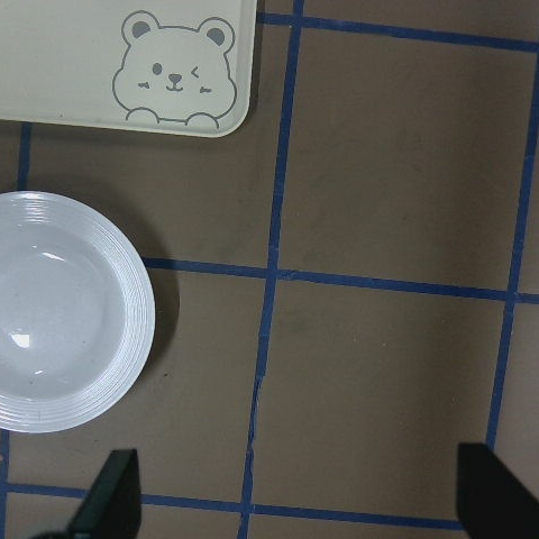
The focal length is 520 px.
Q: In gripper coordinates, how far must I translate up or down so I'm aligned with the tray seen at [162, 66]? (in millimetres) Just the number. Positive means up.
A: 210
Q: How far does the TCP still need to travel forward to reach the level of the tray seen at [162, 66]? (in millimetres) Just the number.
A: 354
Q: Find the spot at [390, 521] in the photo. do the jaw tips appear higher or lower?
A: higher
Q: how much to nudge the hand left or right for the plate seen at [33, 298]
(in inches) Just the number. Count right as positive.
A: -9.0
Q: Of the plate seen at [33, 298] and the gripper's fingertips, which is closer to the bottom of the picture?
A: the gripper's fingertips
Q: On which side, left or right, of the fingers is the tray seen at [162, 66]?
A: left
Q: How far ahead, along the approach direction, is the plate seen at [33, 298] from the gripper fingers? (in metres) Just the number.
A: 0.343
